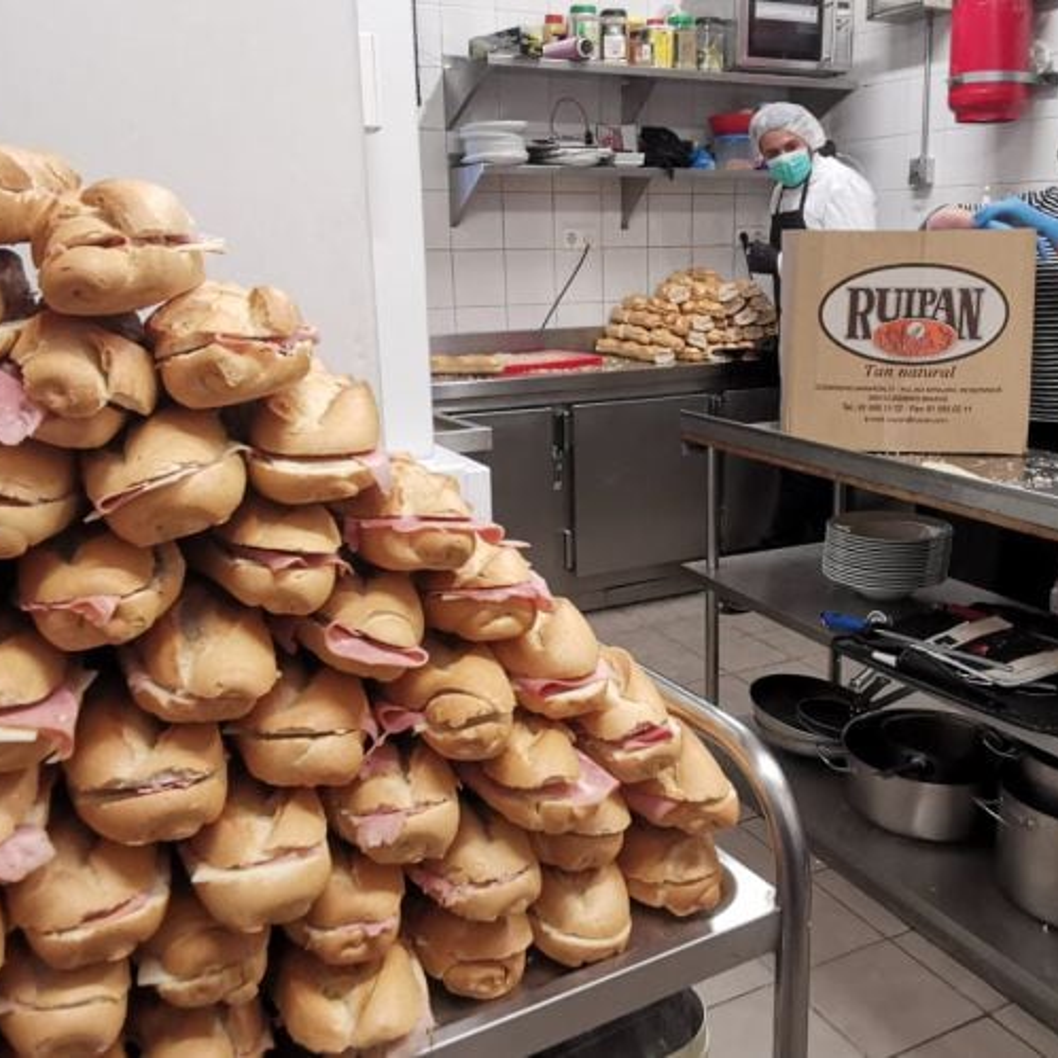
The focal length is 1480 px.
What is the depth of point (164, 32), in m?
1.550
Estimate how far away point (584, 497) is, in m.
4.553
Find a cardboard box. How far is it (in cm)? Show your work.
Pixel: (908, 340)
Endpoints: (781, 336), (1031, 344)
Size in the image = √((1031 − 781)² + (344 − 336)²) = 250 px
True size ≈ 44.1 cm
Depth = focal length × true size ÷ size in the image = 1480 × 44.1 ÷ 250 = 261.1 cm
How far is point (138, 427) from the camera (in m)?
1.111
